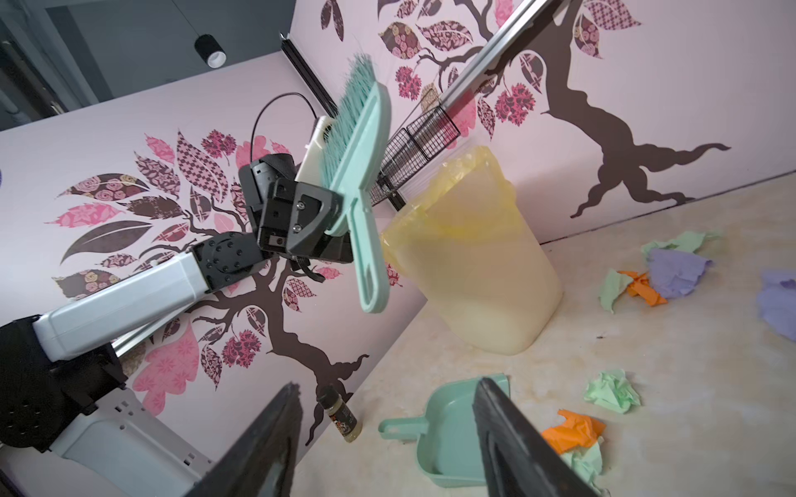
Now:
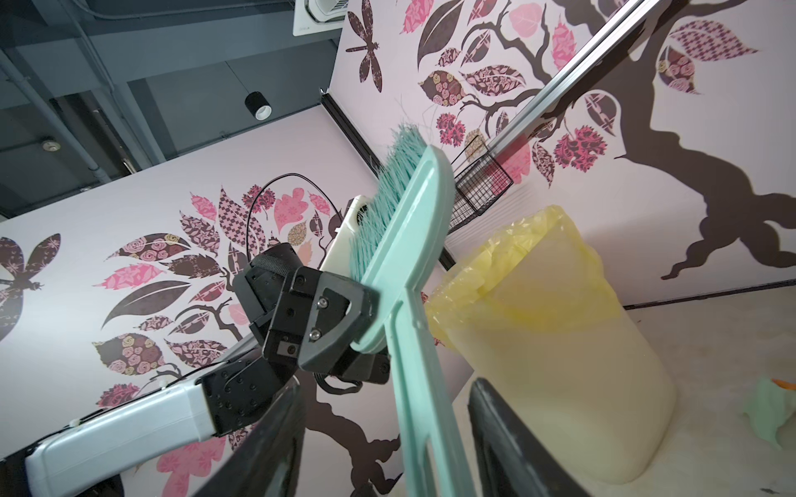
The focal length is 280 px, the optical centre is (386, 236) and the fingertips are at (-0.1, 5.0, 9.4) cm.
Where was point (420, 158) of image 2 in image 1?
[370, 90]
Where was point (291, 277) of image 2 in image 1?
[273, 186]
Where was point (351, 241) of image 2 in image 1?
[320, 156]
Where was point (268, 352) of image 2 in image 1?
[262, 243]
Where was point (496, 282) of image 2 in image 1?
[432, 203]
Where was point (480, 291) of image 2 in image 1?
[418, 210]
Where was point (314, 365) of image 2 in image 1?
[299, 249]
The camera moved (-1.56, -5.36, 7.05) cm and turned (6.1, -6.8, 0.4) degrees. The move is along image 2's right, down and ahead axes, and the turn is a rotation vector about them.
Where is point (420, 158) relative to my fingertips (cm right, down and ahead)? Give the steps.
Same point in image 1: (370, 90)
Lens distortion: small, but non-square pixels can throw off triangulation
Depth ≈ 15.6 cm
Right of the camera ≈ 1.9 cm
Down from the camera ≈ -4.1 cm
Offset = (right, down, depth) - fingertips = (1.9, -4.1, 15.6) - (-0.1, 5.0, 9.4) = (2.0, -9.1, 6.2) cm
Would the fingertips close on that exact spot? no
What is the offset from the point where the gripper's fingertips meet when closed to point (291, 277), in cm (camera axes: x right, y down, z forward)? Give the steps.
Same point in image 1: (273, 186)
Lens distortion: small, but non-square pixels can throw off triangulation
Depth ≈ 22.3 cm
Right of the camera ≈ -7.6 cm
Down from the camera ≈ 3.1 cm
Offset = (right, down, depth) - fingertips = (-7.6, 3.1, 22.3) - (-0.1, 5.0, 9.4) = (-7.5, -1.9, 12.9) cm
Would the fingertips close on that exact spot? no
